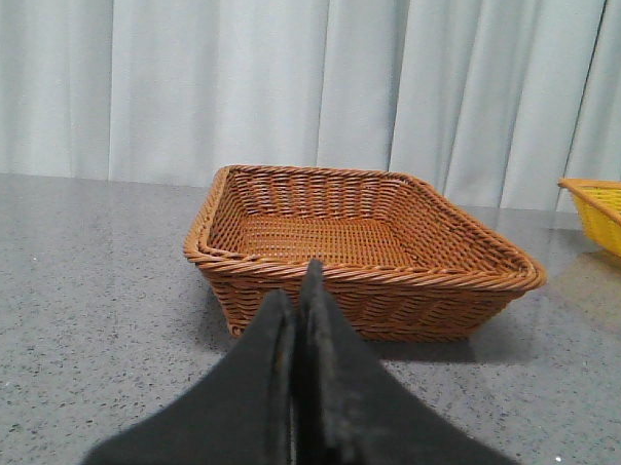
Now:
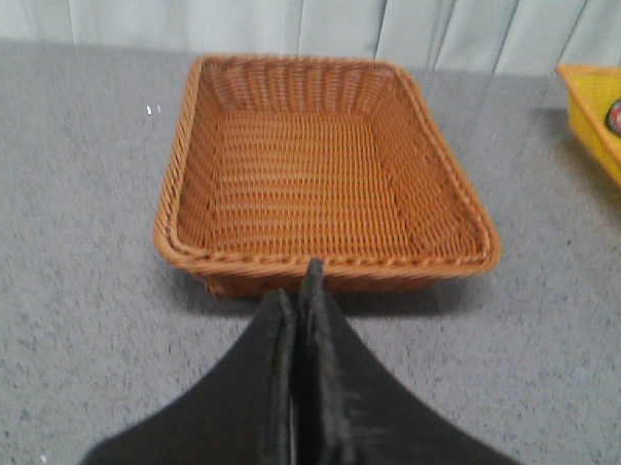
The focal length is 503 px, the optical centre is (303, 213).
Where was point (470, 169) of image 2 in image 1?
hidden
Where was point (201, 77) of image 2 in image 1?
[227, 178]
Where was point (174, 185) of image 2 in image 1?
[204, 224]
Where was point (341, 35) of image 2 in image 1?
hidden
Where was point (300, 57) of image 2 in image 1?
[319, 169]
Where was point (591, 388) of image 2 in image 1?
out of view
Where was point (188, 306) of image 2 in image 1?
[211, 347]
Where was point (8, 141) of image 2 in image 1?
[37, 231]
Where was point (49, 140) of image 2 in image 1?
[77, 232]
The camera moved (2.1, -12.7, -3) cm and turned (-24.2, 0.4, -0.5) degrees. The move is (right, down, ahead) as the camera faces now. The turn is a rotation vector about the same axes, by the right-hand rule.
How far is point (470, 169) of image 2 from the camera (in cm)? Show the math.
Same point in image 1: hidden, so can't triangulate
Depth ≈ 55.4 cm
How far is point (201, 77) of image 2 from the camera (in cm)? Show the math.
Same point in image 1: (227, 178)
Lens distortion: small
Without the rotation = (227, 178) rotated by (24.2, -0.4, 0.5) degrees = (214, -58)
Disparity in y = -58 − 77 = -135 px
Pixels from centre = -58 − 213 = -271 px
Depth = (focal length × move down − pixels from centre × move ahead) ÷ disparity = (503 × (-12.7) − (-271) × (-3)) ÷ (-135) = (-6388.1 − 813) ÷ (-135) = -7201.1 ÷ (-135) = 53.3 cm
